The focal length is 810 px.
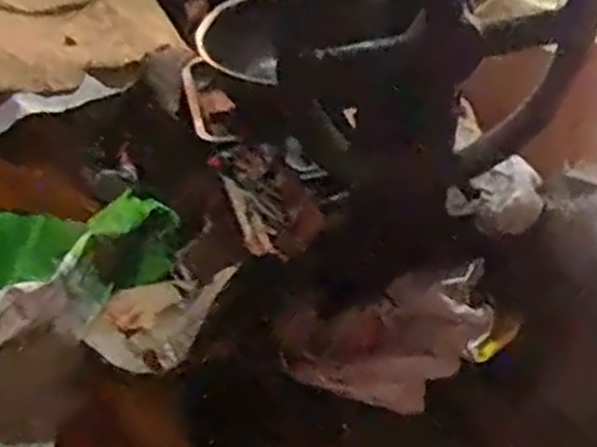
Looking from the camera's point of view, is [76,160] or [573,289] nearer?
[573,289]

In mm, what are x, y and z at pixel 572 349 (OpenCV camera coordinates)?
(398, 183, 1172)

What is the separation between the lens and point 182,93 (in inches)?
52.31

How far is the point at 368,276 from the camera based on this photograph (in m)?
1.093

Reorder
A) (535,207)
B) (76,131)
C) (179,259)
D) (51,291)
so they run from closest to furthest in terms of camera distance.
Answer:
(51,291) < (535,207) < (179,259) < (76,131)

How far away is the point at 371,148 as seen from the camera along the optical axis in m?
1.026

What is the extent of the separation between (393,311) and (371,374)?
93 mm

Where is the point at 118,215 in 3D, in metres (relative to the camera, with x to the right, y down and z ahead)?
(-0.253, -0.010, 1.151)

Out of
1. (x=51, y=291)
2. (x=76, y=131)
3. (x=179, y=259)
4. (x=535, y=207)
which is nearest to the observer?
(x=51, y=291)

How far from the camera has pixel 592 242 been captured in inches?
43.80

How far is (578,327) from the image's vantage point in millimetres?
1159

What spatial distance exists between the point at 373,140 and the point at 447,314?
261 millimetres

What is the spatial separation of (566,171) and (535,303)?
194 millimetres

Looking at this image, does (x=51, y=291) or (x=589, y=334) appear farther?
(x=589, y=334)

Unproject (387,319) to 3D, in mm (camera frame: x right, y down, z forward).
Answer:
(121, 130, 1102)

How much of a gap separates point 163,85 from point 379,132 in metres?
0.460

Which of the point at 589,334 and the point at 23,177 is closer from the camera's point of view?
the point at 589,334

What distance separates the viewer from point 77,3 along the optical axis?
154.3cm

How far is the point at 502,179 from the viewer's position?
106.4 cm

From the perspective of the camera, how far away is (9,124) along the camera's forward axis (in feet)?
4.090

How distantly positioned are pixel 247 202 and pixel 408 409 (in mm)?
373

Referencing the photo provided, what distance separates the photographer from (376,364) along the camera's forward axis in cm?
111.4

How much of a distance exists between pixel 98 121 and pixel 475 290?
65.0cm
